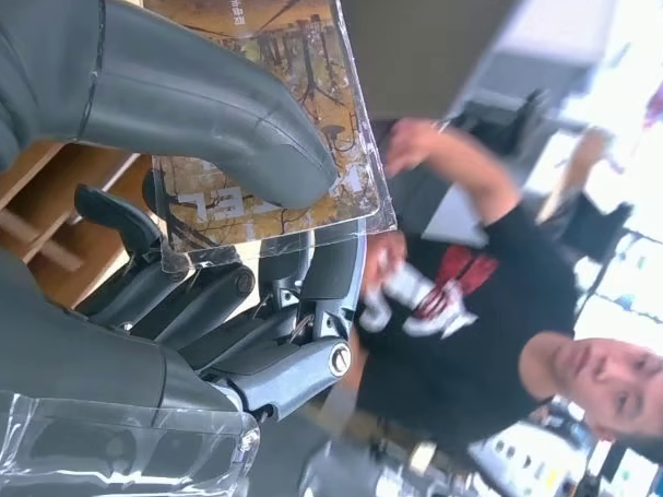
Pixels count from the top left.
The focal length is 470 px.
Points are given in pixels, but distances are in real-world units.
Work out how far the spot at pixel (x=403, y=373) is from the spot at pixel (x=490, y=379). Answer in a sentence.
Measured point to point, the spot at pixel (x=403, y=373) and the spot at pixel (x=490, y=379) are 0.175m apart.

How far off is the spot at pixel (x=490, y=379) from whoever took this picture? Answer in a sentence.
Relative to the camera, the spot at pixel (x=490, y=379) sits at a depth of 0.933m.

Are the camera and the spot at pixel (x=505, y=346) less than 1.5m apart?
Yes.

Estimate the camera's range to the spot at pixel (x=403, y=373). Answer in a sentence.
Judging by eye, the spot at pixel (x=403, y=373) is 0.999m from the camera.

